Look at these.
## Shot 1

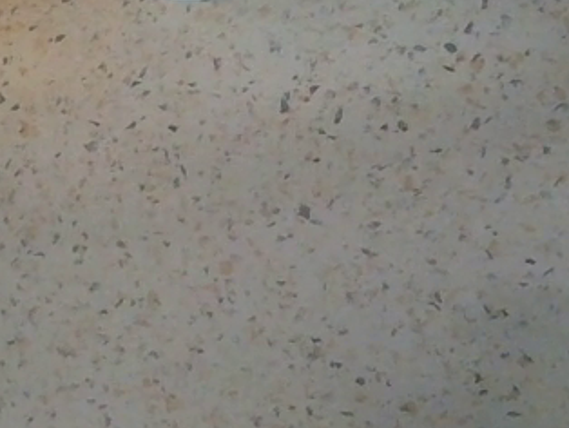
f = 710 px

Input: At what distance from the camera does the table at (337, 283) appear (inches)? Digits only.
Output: 7.5
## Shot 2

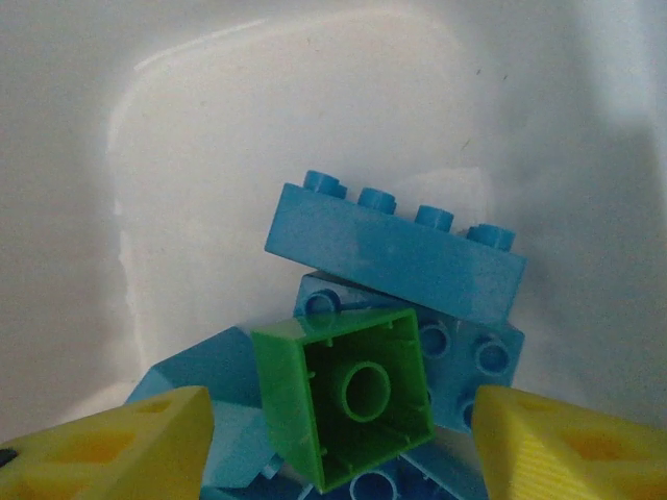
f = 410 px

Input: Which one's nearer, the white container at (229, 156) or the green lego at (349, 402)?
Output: green lego
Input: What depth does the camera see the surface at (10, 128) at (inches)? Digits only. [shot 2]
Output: 4.8
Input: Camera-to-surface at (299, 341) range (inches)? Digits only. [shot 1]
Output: 7.5
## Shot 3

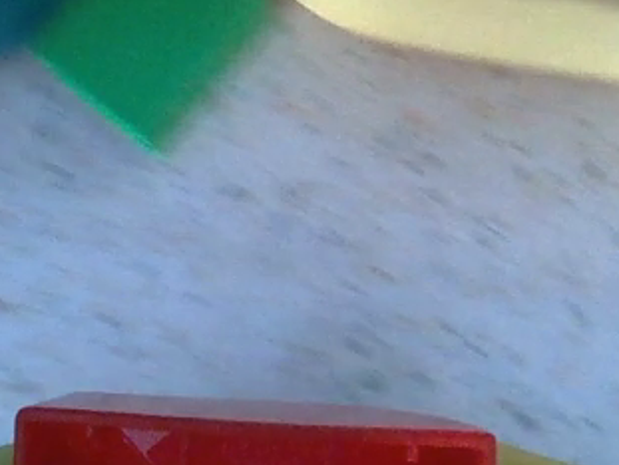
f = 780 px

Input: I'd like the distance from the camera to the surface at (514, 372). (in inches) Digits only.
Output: 6.0
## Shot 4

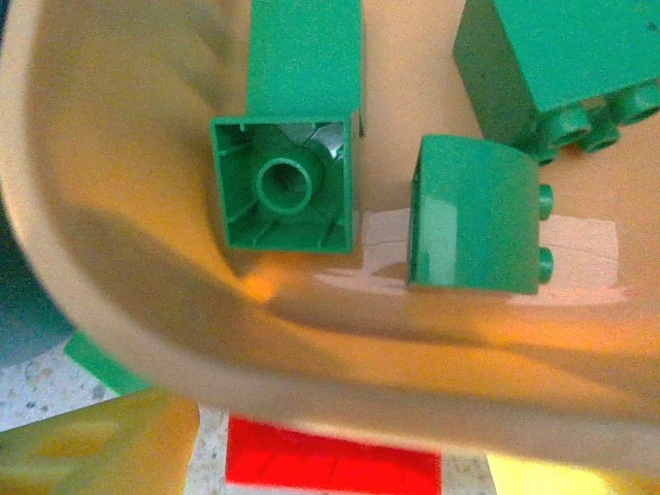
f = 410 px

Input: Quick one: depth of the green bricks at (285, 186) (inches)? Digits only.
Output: 4.1
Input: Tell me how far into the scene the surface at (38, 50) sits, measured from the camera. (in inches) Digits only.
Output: 2.5
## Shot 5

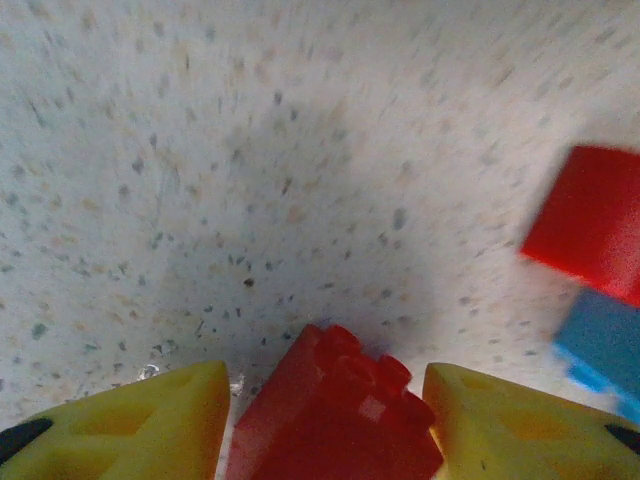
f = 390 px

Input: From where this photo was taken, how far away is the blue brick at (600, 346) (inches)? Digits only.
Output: 3.7
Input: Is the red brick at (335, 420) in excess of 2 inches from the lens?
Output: yes
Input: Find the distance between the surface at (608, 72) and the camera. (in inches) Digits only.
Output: 3.7
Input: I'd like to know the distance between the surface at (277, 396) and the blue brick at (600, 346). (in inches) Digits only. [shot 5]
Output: 3.1
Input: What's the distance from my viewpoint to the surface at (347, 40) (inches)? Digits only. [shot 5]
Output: 3.5
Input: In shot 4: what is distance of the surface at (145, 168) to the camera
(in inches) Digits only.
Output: 3.3
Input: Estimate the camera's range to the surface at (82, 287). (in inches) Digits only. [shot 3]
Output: 6.2
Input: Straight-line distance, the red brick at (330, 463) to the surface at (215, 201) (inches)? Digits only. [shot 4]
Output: 2.8
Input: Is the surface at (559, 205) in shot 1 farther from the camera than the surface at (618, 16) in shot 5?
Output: yes
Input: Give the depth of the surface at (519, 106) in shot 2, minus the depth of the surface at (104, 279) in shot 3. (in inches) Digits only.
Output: -2.2
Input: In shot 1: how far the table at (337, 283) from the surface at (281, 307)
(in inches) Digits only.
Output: 0.7
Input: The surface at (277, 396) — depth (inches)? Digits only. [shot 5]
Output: 3.5
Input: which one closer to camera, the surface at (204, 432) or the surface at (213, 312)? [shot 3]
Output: surface at (204, 432)
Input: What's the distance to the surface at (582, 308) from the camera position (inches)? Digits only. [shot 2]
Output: 3.6
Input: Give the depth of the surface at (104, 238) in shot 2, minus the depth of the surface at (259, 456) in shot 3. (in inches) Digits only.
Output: 3.0
